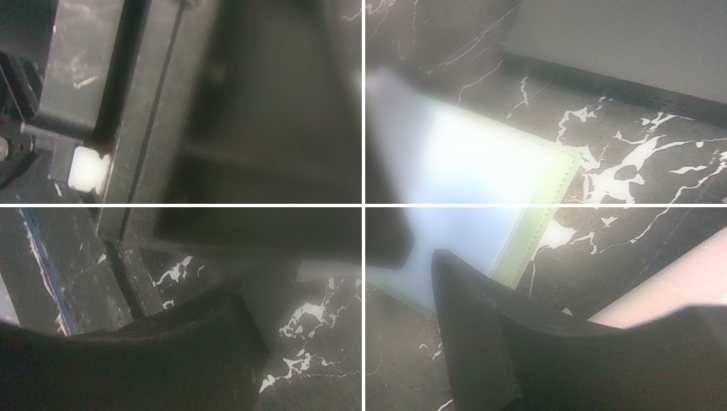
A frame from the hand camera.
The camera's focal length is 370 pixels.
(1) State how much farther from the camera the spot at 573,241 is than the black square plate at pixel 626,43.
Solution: I'd say 2.8 centimeters.
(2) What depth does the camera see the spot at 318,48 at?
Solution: Looks like 8.6 centimeters.
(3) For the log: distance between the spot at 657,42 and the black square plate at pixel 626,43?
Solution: My estimate is 1.0 centimeters.
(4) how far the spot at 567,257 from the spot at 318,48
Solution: Roughly 15.2 centimeters.
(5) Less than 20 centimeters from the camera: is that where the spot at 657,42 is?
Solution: Yes
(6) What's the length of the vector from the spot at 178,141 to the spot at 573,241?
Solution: That's roughly 17.2 centimeters.
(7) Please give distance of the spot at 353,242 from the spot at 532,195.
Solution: approx 10.9 centimeters
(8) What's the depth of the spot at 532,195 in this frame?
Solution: The spot at 532,195 sits about 18.0 centimeters away.
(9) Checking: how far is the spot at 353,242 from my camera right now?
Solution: The depth is 11.5 centimeters.
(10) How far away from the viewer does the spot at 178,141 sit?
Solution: 7.2 centimeters, roughly.
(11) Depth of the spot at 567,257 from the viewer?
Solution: Depth: 17.5 centimeters.
